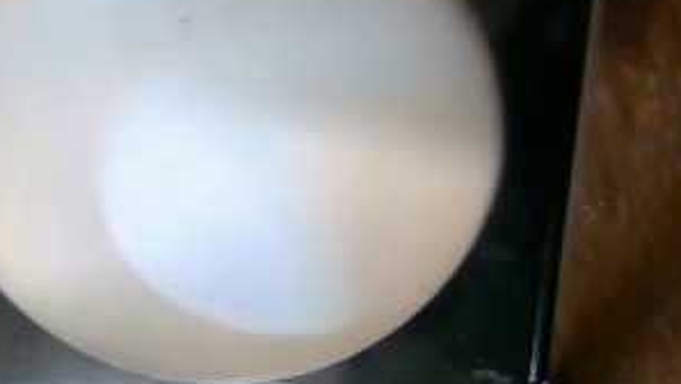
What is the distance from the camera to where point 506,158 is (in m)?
0.08

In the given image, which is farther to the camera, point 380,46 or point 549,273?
point 549,273

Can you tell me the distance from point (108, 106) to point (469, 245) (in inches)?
1.50

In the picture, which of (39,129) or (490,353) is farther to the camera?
(490,353)

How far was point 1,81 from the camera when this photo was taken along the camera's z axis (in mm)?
63

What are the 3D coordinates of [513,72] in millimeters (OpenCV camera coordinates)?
(16, -11, 74)

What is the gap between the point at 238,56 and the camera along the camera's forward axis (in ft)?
0.21

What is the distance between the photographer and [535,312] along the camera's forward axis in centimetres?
9.0

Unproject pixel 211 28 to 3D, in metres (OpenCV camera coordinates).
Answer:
(-0.011, -0.014, 0.063)

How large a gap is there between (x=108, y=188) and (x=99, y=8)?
17 mm

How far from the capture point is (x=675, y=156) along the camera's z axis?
0.295ft

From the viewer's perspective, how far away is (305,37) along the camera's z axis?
0.06m

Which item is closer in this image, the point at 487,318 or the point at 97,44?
the point at 97,44

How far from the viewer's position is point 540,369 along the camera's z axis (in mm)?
96

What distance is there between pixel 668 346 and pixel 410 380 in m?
0.04

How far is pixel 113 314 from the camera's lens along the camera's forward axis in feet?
0.24

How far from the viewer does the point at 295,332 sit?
7.7cm

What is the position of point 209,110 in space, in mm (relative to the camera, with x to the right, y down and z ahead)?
(-12, -7, 65)

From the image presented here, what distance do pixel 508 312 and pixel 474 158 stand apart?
0.02m
